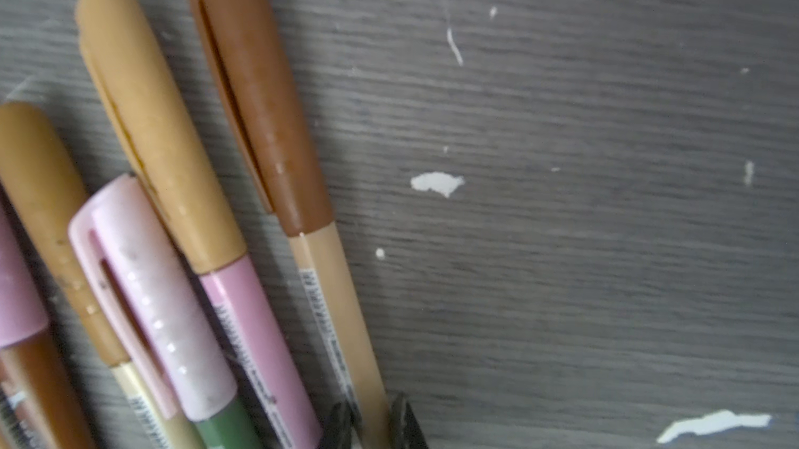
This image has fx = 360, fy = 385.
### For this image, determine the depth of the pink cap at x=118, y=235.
7.9 centimetres, roughly.

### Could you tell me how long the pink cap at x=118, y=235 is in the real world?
I'd say 5.7 centimetres.

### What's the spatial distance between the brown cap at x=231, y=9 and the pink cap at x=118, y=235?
roughly 5.2 centimetres

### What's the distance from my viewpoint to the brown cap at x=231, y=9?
Approximately 6.9 centimetres.

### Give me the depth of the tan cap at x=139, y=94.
The camera is 7.5 centimetres from the tan cap at x=139, y=94.

